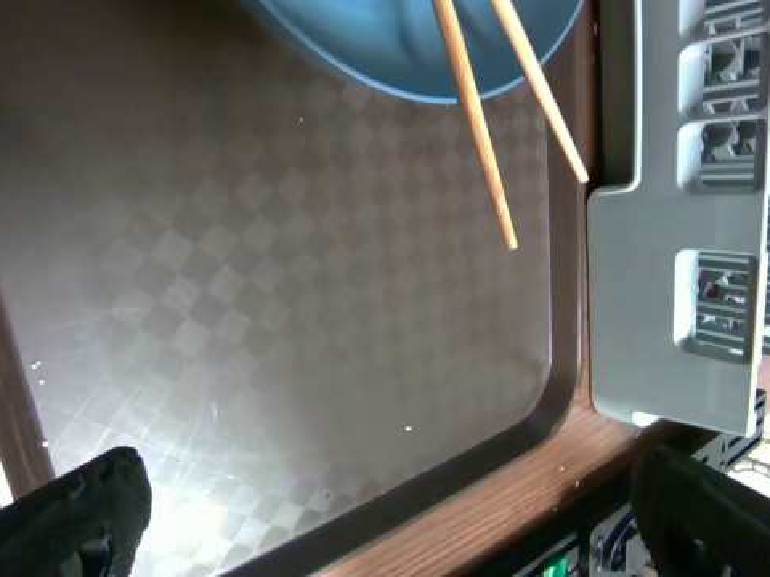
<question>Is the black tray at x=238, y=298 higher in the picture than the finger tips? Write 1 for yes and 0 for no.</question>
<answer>1.</answer>
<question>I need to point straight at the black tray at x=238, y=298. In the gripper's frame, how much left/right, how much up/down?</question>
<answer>Shift 0.060 metres left and 0.025 metres down.</answer>
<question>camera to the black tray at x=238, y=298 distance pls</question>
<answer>I'd say 0.213 metres.</answer>
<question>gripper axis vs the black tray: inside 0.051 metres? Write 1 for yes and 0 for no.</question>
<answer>0</answer>
